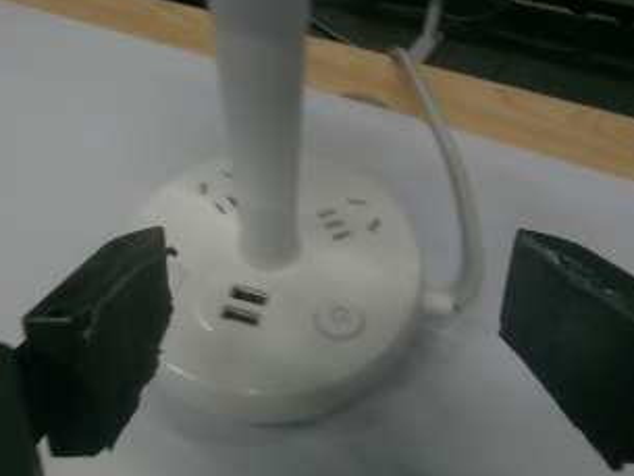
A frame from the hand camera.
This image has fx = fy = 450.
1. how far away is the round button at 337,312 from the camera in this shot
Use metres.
Somewhere near 0.155 meters.
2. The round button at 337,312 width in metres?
About 0.016 meters across.
